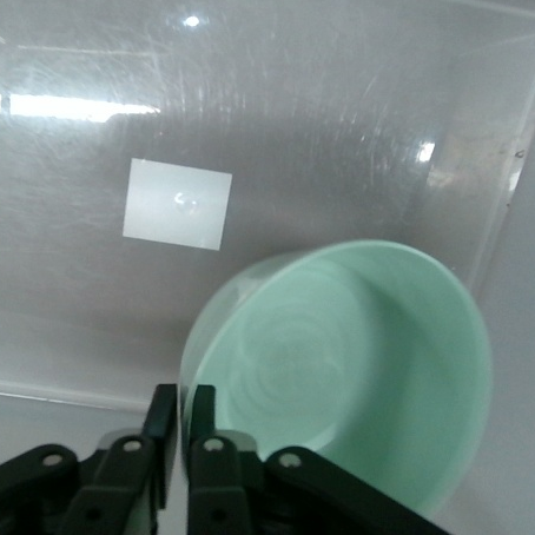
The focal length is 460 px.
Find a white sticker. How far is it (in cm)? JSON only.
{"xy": [176, 205], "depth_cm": 20.9}
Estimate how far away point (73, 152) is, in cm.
20.1
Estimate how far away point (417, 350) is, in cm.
18.3
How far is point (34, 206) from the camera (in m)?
0.206
